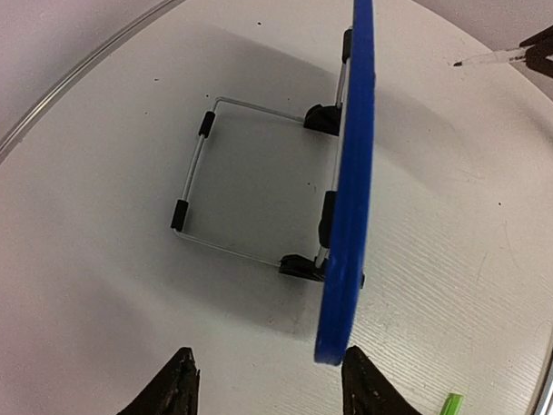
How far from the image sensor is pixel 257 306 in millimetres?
253

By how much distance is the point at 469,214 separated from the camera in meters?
0.31

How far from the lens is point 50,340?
0.707 feet

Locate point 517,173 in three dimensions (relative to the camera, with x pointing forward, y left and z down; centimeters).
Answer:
(34.3, -33.9, -4.6)

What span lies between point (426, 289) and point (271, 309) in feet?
0.50

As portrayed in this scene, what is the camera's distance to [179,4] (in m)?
0.40

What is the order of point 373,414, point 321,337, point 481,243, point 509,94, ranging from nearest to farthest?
1. point 373,414
2. point 321,337
3. point 481,243
4. point 509,94

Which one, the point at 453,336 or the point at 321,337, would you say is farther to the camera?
the point at 453,336

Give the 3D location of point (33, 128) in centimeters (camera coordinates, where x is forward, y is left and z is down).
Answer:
(29.4, 30.3, -9.8)

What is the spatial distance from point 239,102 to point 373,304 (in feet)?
0.82

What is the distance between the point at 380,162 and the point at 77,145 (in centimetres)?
33.4

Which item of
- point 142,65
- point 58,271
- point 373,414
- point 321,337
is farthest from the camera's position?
point 142,65

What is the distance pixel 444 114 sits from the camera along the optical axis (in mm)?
361

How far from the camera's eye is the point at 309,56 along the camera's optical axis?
36.9 centimetres

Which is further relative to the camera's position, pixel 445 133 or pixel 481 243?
pixel 445 133

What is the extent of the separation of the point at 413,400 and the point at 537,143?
438 mm

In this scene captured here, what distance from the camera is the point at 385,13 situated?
17.30 inches

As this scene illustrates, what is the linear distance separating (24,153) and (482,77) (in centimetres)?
68.1

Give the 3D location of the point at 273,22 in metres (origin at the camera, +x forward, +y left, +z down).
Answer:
(0.393, 0.003, -0.267)

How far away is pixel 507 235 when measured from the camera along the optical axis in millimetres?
305

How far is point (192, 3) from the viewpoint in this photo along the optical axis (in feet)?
1.31

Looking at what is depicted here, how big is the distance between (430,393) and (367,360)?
23.7 centimetres

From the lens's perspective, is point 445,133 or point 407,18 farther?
point 407,18
